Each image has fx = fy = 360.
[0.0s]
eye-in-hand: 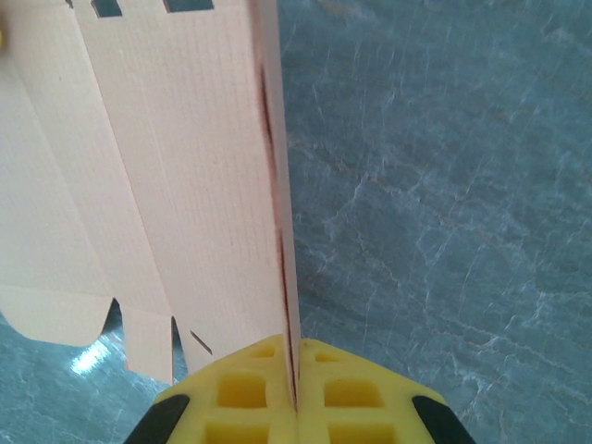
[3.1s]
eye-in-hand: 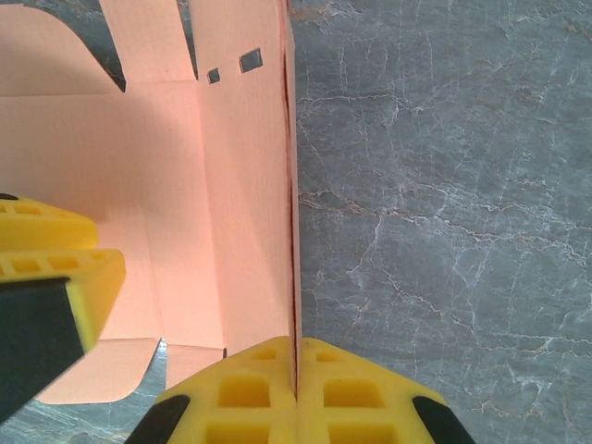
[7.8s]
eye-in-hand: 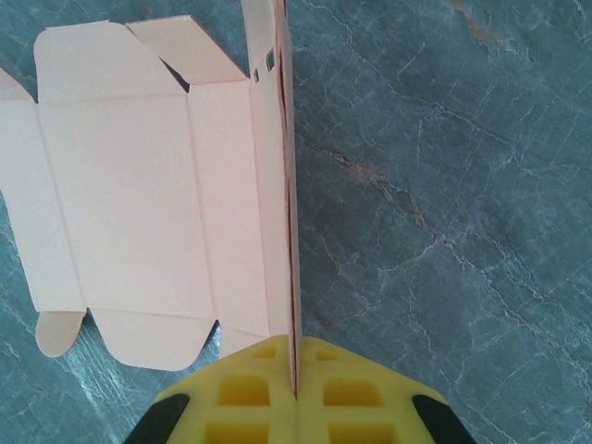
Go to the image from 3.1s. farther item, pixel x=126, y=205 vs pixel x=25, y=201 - Pixel x=126, y=205.
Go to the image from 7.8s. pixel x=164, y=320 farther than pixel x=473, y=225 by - 1.3 inches.
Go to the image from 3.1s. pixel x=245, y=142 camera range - 7.6 inches.
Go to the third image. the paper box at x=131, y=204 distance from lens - 9.2 inches.
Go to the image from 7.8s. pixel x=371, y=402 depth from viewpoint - 2.8 inches.
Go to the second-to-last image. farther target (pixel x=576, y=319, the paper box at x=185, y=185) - Pixel x=576, y=319.
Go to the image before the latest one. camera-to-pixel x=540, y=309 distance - 8.9 inches.
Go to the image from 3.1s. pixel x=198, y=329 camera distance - 8.5 inches.
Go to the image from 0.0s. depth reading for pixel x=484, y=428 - 9.5 inches.
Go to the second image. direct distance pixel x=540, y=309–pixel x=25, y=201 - 11.6 inches.
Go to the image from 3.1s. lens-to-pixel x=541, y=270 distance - 8.8 inches.
